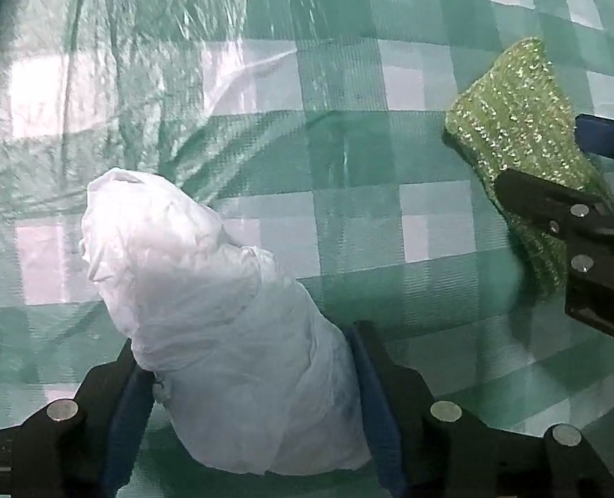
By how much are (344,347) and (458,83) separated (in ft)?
0.399

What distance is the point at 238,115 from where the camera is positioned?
0.140 m

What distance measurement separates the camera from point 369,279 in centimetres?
15.7

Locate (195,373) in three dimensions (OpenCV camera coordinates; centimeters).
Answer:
(-2.3, 2.6, 8.5)

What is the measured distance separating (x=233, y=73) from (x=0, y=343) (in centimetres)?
12.6

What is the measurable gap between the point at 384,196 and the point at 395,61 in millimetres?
54

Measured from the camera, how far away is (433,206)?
163 millimetres

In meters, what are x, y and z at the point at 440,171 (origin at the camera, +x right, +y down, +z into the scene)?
(0.053, -0.030, 0.163)

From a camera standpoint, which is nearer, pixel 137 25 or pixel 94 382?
pixel 94 382

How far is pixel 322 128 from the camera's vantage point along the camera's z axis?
0.486 feet

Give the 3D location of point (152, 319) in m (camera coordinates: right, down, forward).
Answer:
(-0.031, 0.015, 0.084)

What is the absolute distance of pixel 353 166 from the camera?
0.152 m

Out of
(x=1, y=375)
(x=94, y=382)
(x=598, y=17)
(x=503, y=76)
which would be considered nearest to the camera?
(x=94, y=382)

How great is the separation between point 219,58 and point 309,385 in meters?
0.110

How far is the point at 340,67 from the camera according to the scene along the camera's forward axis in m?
0.149

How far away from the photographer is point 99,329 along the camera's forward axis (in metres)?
0.131

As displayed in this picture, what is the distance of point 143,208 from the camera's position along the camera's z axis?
87mm

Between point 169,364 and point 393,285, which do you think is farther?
point 393,285

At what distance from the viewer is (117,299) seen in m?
0.084

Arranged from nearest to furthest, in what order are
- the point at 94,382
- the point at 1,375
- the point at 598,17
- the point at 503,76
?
the point at 94,382, the point at 1,375, the point at 503,76, the point at 598,17

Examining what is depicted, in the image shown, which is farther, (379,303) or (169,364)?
(379,303)

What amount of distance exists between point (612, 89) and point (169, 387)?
0.272m

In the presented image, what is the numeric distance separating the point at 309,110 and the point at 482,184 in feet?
0.260
